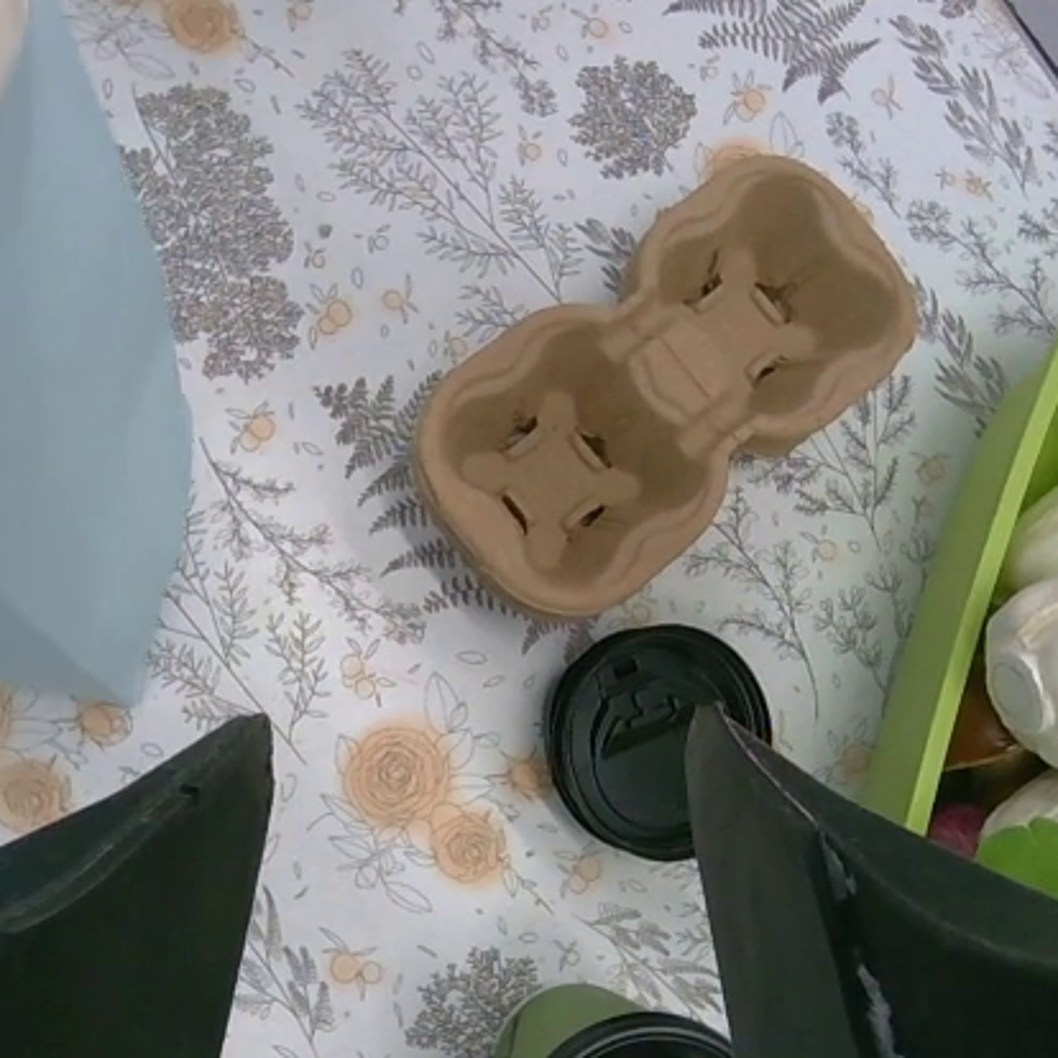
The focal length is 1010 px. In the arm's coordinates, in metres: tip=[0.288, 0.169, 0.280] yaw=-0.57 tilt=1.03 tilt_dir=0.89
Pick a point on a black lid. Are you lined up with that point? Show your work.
Black lid: at (622, 706)
Spot straight below the gripper: (369, 753)
Offset right in the image: about 0.099 m
Offset up in the image: about 0.018 m
Image right, in the arm's axes = (cos(yaw), sin(yaw)) = (cos(-0.57), sin(-0.57)) = (0.842, -0.540)
Image up, in the arm's axes = (-sin(yaw), cos(yaw)) = (0.540, 0.842)
Move = offset right * image right + offset up * image up = 0.099 * (0.842, -0.540) + 0.018 * (0.540, 0.842) = (0.093, -0.038) m
Goal = tip + move = (0.288, 0.169) + (0.093, -0.038) = (0.381, 0.131) m
Length of the move = sqrt(0.093^2 + (-0.038)^2) = 0.100 m
Lined up (within 0.02 m)? 0.100 >= 0.02, so no
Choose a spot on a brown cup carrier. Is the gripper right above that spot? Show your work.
Brown cup carrier: at (576, 445)
Spot straight below the gripper: (369, 753)
Offset right in the image: about 0.080 m
Offset up in the image: about 0.125 m
Image right, in the arm's axes = (cos(yaw), sin(yaw)) = (cos(-0.57), sin(-0.57)) = (0.842, -0.540)
Image up, in the arm's axes = (-sin(yaw), cos(yaw)) = (0.540, 0.842)
Move = offset right * image right + offset up * image up = 0.080 * (0.842, -0.540) + 0.125 * (0.540, 0.842) = (0.135, 0.062) m
Goal = tip + move = (0.288, 0.169) + (0.135, 0.062) = (0.423, 0.231) m
Length of the move = sqrt(0.135^2 + 0.062^2) = 0.149 m
Lined up (within 0.02 m)? 0.149 >= 0.02, so no
